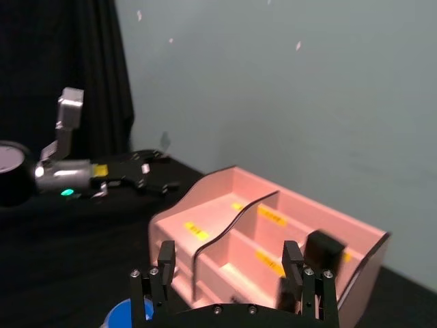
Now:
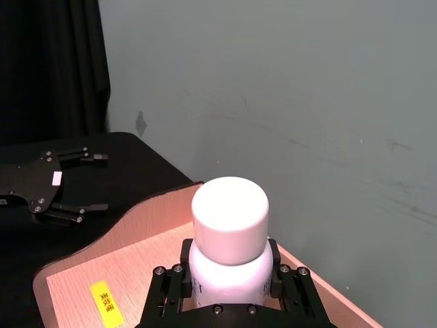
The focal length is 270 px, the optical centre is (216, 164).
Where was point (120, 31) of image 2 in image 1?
[145, 70]
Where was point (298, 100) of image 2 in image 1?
[290, 110]
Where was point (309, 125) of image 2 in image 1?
[299, 125]
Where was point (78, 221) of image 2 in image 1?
[163, 192]
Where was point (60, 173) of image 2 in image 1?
[147, 164]
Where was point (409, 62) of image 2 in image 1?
[351, 84]
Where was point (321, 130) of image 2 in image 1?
[307, 128]
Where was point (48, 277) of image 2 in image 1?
[157, 222]
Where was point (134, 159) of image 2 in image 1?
[166, 167]
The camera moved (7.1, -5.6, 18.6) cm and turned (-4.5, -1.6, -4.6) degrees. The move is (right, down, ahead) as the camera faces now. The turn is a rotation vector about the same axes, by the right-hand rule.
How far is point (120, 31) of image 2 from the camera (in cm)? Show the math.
Match in image 1: (145, 70)
Lens distortion: small
Corrected for the turn = (145, 70) rotated by (4.5, 1.6, 4.6) degrees = (160, 41)
Disparity in x = 160 - 120 = 40 px
Pixels from centre = 160 - 216 = -56 px
Depth = (focal length × move right - pixels from centre × move ahead) / disparity = (270 × 7.1 - (-56) × 18.6) / 40 = (1917 - (-1041.6)) / 40 = 2958.6 / 40 = 74.0 cm
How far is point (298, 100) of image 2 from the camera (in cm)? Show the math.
Match in image 1: (290, 110)
Lens distortion: small
Corrected for the turn = (290, 110) rotated by (4.5, 1.6, 4.6) degrees = (305, 94)
Disparity in x = 305 - 298 = 7 px, too small to triangulate
Estimated depth ≈ 36.3 cm
